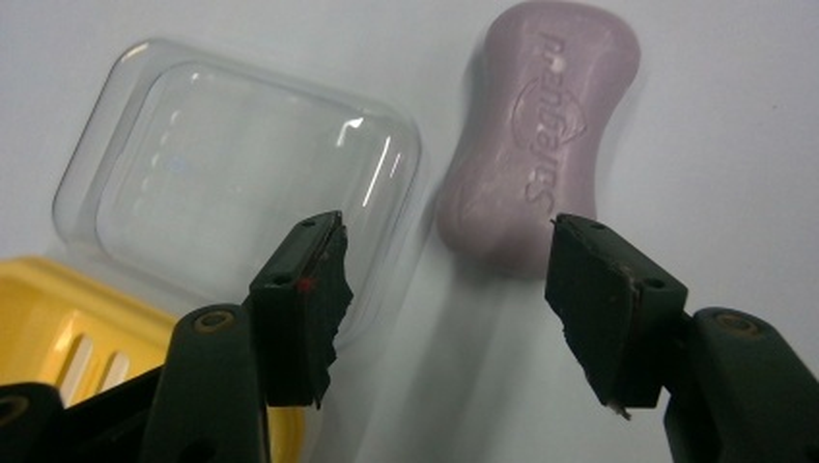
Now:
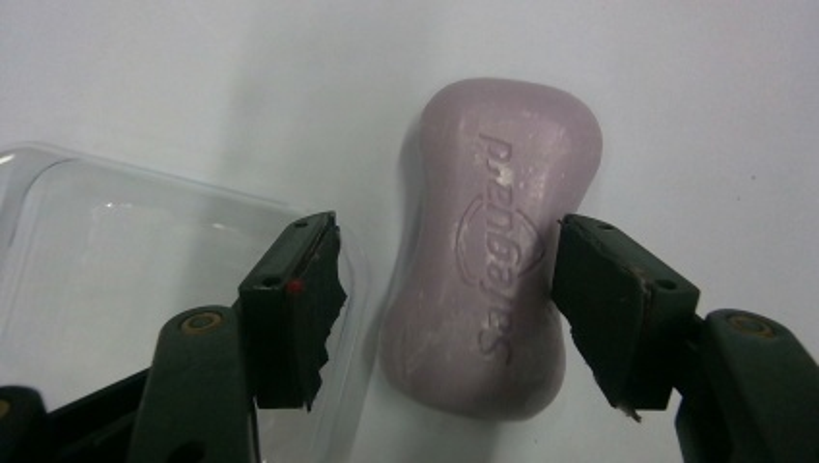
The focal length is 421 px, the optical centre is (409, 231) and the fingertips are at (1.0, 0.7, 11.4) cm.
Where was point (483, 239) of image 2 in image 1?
[536, 112]
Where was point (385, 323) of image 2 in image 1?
[445, 186]
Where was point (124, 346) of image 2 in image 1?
[213, 211]
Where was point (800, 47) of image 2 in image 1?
out of view
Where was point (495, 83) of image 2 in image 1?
[554, 0]
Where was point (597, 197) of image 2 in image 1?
[636, 101]
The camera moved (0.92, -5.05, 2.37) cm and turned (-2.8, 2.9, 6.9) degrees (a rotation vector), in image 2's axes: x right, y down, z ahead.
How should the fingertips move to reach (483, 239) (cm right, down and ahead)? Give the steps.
Match in image 1: (536, 112)
Lens distortion: small
With the camera's turn undone = (536, 112) rotated by (2.8, -2.9, -6.9) degrees = (499, 78)
Disparity in y = 78 − 239 = -161 px
Pixels from centre = 78 − 231 = -153 px
Depth = (focal length × move down − pixels from centre × move ahead) / disparity = (421 × (-5.05) − (-153) × 2.37) / (-161) = (-2126.05 − (-362.61)) / (-161) = -1763.44 / (-161) = 11.0 cm
Right of the camera = (x − centre x) × depth / focal length = (483 − 409) × 11.0 / 421 = 1.9 cm
Down from the camera = (y − centre y) × depth / focal length = (239 − 231) × 11.0 / 421 = 0.2 cm
Offset = (right, down, depth) − fingertips = (1.9, 0.2, 11.0) − (1.0, 0.7, 11.4) = (0.9, -0.5, -0.4) cm
Would closing now pinch that exact spot? yes
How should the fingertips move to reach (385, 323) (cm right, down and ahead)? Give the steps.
Match in image 1: (445, 186)
Lens distortion: small
With the camera's turn undone = (445, 186) rotated by (2.8, -2.9, -6.9) degrees = (417, 163)
Disparity in y = 163 − 323 = -160 px
Pixels from centre = 163 − 231 = -68 px
Depth = (focal length × move down − pixels from centre × move ahead) / disparity = (421 × (-5.05) − (-68) × 2.37) / (-160) = (-2126.05 − (-161.16)) / (-160) = -1964.89 / (-160) = 12.3 cm
Right of the camera = (x − centre x) × depth / focal length = (385 − 409) × 12.3 / 421 = -0.7 cm
Down from the camera = (y − centre y) × depth / focal length = (323 − 231) × 12.3 / 421 = 2.7 cm
Offset = (right, down, depth) − fingertips = (-0.7, 2.7, 12.3) − (1.0, 0.7, 11.4) = (-1.7, 2.0, 0.9) cm
Would closing now pinch that exact spot? no
